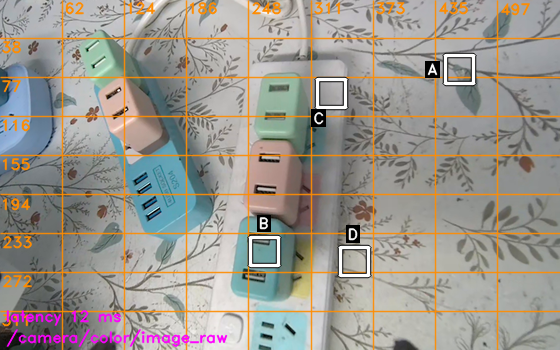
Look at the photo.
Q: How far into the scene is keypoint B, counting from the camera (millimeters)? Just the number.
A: 178
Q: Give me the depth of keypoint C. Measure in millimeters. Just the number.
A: 244
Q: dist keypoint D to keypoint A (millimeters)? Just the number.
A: 157
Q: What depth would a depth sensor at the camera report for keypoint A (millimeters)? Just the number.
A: 261
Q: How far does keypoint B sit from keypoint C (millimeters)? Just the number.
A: 123
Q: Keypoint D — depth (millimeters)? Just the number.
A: 240
